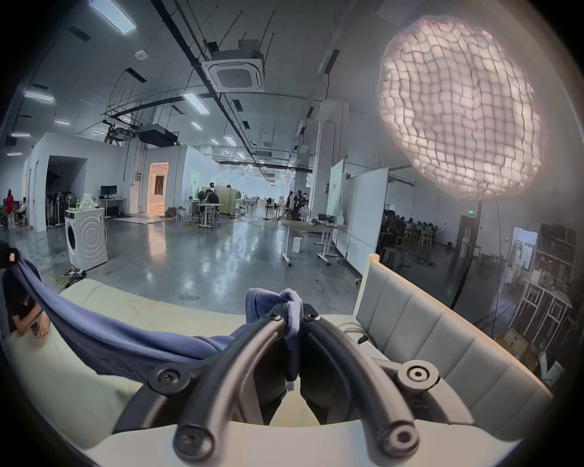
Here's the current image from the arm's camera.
Which is further into the scene, pixel (358, 243) or pixel (275, 330)? Answer in a sentence.
=> Between pixel (275, 330) and pixel (358, 243), the one that lies farther from the camera is pixel (358, 243).
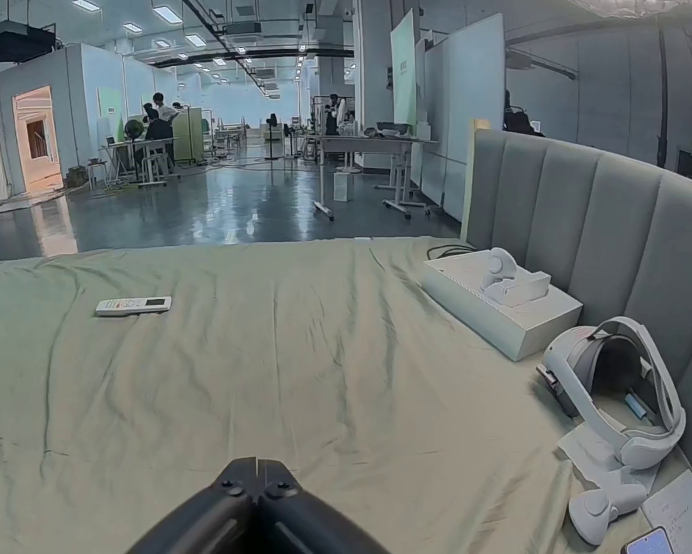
Which is further into the scene, pixel (338, 65) or pixel (395, 131)? Answer in a sentence.
=> Between pixel (395, 131) and pixel (338, 65), the one that lies farther from the camera is pixel (338, 65).
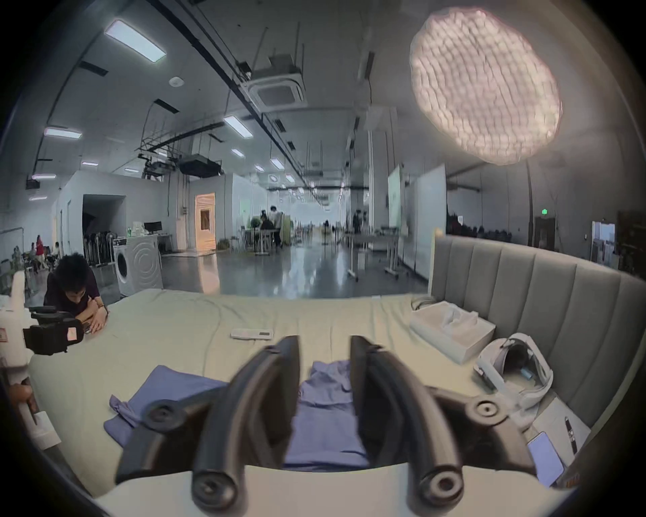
Which is further into the scene, pixel (182, 153) or pixel (293, 101)? Answer in a sentence.
=> Between pixel (293, 101) and pixel (182, 153), the one that lies farther from the camera is pixel (182, 153).
